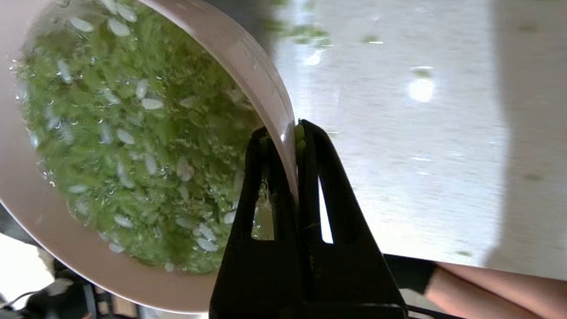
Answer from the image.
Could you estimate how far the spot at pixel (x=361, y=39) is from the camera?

31.5cm

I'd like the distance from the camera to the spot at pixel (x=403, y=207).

39.3cm

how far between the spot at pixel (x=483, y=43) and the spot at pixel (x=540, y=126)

8.5cm

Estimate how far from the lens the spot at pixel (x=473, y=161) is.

34.2cm

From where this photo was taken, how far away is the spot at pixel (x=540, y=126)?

30.6cm

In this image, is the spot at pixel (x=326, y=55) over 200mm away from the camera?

yes

